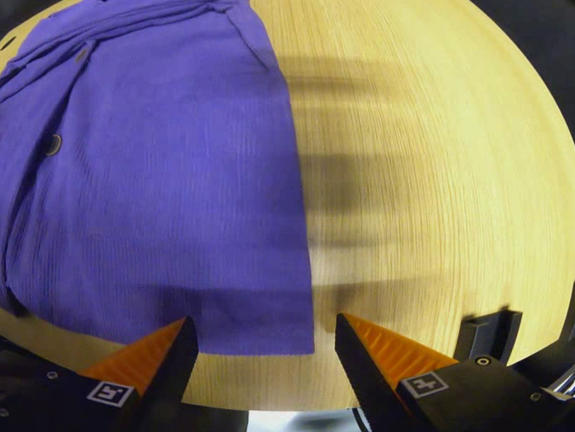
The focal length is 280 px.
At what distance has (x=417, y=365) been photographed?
89 millimetres

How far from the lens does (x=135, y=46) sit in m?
0.18

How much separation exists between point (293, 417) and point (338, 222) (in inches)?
6.16

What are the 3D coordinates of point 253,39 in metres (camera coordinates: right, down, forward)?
(-0.022, -0.166, 0.182)

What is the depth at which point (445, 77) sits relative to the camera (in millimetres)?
194

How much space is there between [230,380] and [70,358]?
0.438ft

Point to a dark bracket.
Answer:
[486, 333]

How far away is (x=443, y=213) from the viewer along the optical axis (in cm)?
16.6

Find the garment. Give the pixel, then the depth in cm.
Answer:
[150, 164], 15.8 cm

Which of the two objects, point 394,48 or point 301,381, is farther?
point 394,48

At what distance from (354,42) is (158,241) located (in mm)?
252

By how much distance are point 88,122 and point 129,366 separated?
0.643 ft

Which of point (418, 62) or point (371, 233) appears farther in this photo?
point (418, 62)

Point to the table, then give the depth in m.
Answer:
(441, 155), 0.175 m

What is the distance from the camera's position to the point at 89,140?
0.516ft

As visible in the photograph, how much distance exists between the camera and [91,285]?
142 millimetres

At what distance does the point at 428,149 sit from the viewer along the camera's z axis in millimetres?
175

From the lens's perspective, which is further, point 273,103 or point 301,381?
point 273,103

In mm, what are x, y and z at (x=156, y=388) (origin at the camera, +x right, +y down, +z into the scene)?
(-46, 74, 73)

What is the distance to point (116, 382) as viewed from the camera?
70mm
